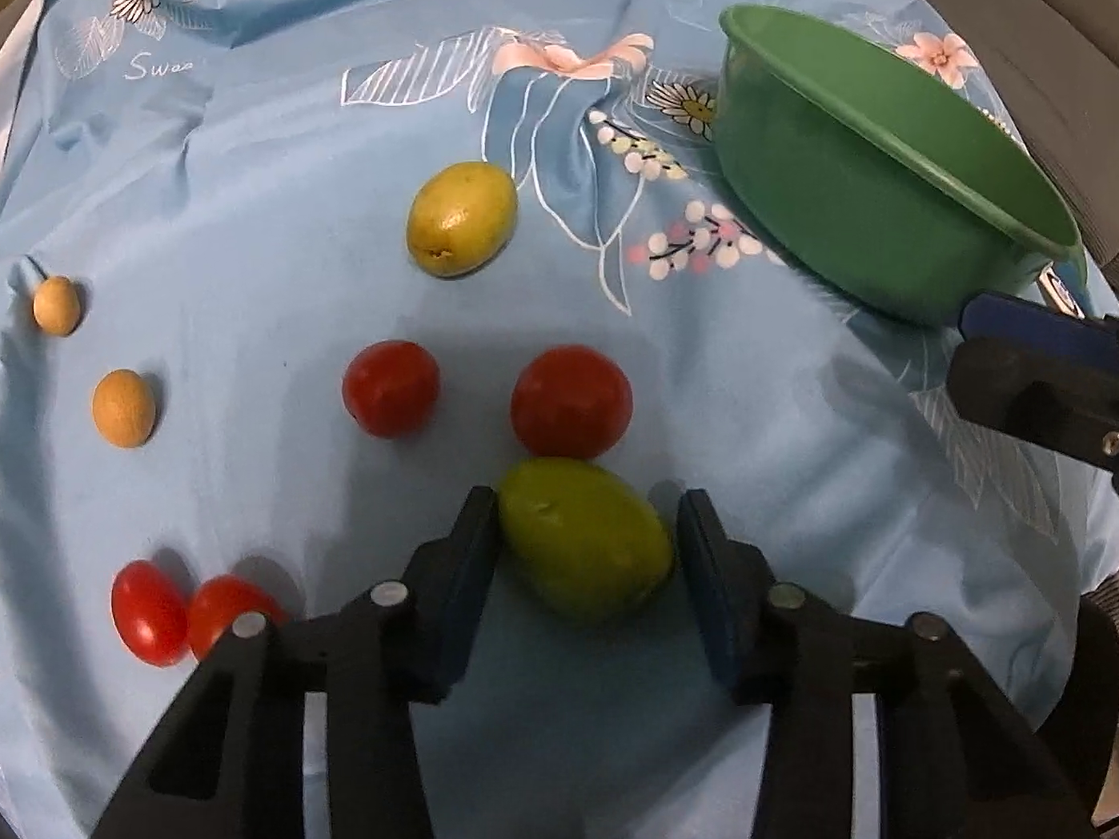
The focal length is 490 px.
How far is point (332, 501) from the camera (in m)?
0.117
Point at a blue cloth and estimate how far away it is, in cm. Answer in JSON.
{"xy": [229, 131], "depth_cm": 15.7}
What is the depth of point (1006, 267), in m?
0.132
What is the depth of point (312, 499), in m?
0.116
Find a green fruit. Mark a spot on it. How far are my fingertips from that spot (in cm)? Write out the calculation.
Where the fingertips would meet: pixel (597, 506), depth ≈ 13.1 cm
Green fruit: pixel (589, 543), depth ≈ 9.5 cm
Ahead = object depth − fingertip depth = 9.5 − 13.1 = -3.6 cm
Right of the fingertips ≈ -0.2 cm
Down from the fingertips ≈ -0.2 cm
Straight-line distance = √(ahead² + right² + down²) = √((-3.6)² + (-0.2)² + (-0.2)²) = 3.6 cm
